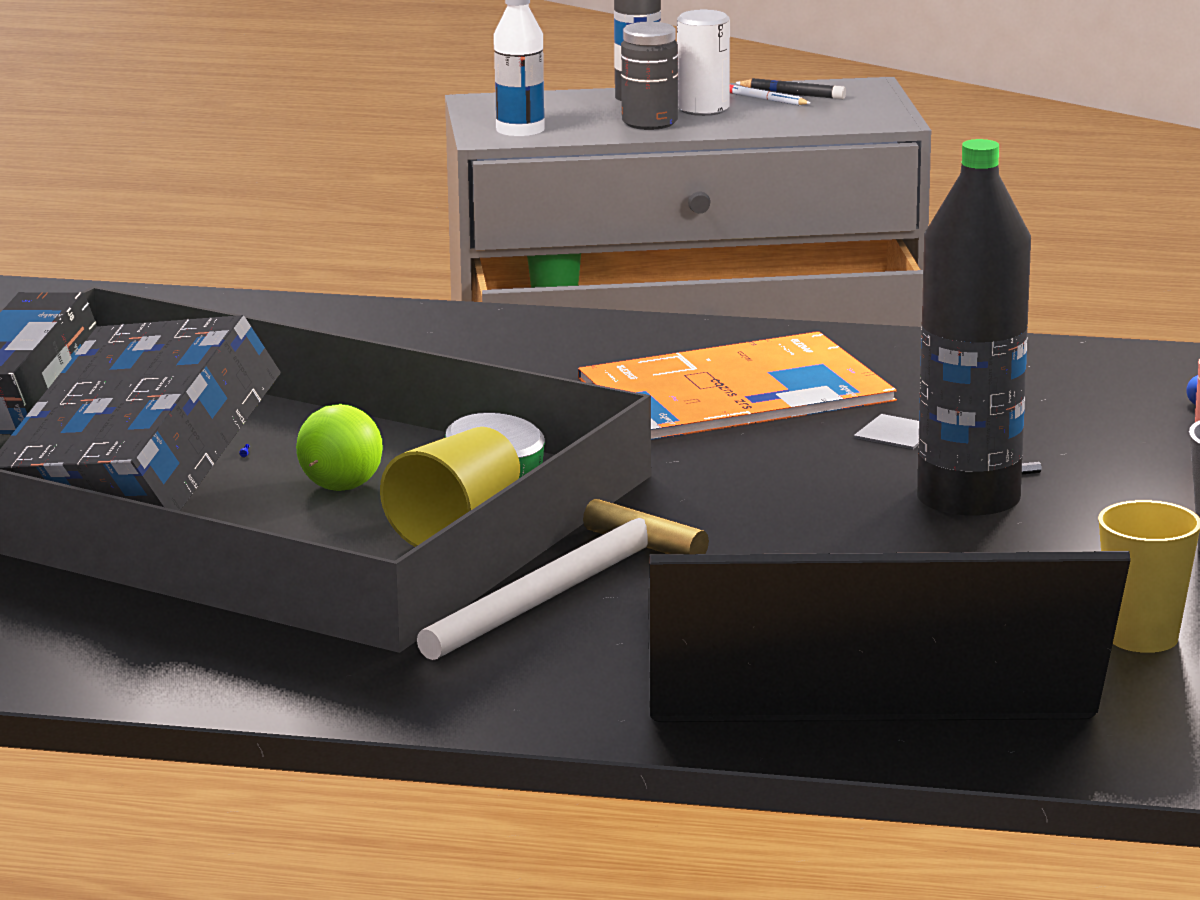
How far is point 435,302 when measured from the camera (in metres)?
3.270

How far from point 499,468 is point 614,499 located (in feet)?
0.428

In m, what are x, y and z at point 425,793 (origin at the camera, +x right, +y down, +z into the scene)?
(-0.205, 0.403, 3.860)

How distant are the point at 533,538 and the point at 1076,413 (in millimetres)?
575

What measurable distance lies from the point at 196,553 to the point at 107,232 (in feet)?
10.755

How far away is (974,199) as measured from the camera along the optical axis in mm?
2681

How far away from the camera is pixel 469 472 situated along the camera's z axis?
2.672m

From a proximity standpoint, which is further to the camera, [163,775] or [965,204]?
[163,775]

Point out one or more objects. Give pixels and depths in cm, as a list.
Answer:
- tile (891, 431): 293.3 cm

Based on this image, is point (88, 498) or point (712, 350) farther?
point (712, 350)

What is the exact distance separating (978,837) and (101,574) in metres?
1.411

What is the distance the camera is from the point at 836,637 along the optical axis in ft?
7.627

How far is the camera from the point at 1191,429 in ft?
8.745

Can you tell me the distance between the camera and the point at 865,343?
314.9cm

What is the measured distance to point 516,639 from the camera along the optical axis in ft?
8.367

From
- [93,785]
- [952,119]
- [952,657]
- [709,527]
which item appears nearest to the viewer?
[952,657]

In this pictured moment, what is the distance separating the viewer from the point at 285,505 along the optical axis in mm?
2792

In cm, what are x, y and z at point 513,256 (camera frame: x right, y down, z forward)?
(-11.1, -24.8, 421.2)
